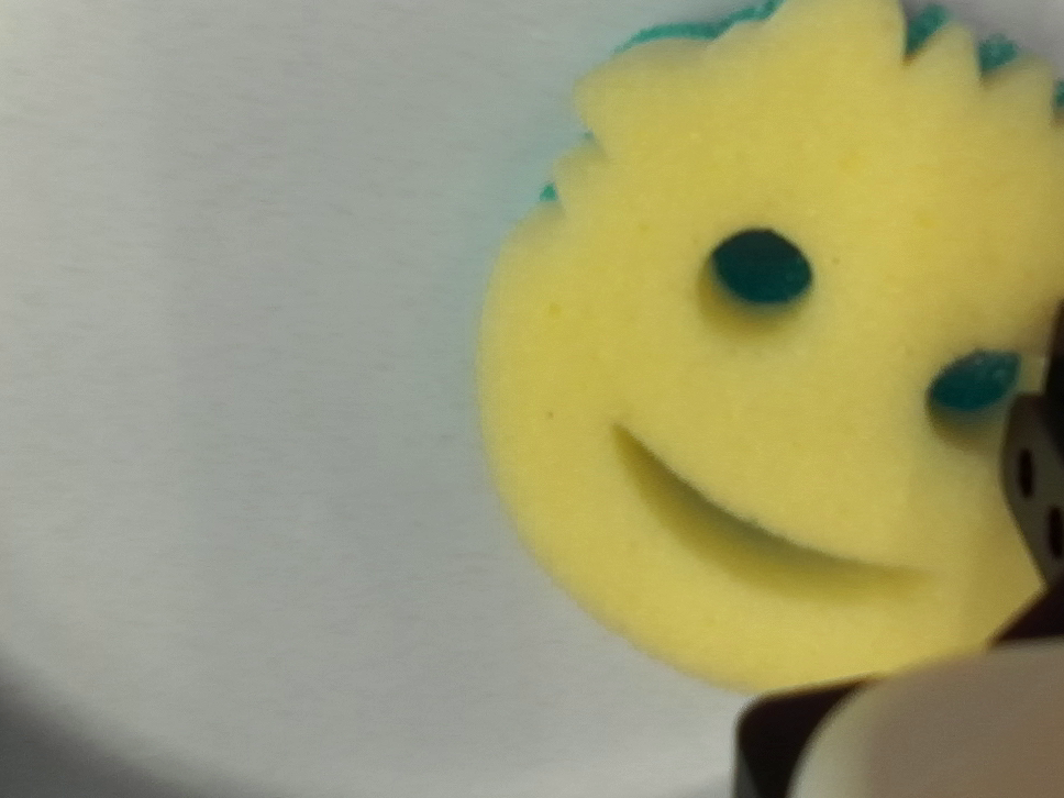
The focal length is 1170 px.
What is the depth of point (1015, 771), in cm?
7.0
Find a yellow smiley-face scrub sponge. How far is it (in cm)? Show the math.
Location: (664, 325)
Edge pixels: (651, 656), (961, 26)
Span in the image = sqrt((961 - 651)**2 + (656 - 26)**2) = 702 px
Real span ~ 9.6 cm
Distance from the camera = focal length * real span / span in the image = 1170 * 9.6 / 702 = 16.0 cm
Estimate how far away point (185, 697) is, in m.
0.222
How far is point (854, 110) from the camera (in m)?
0.145
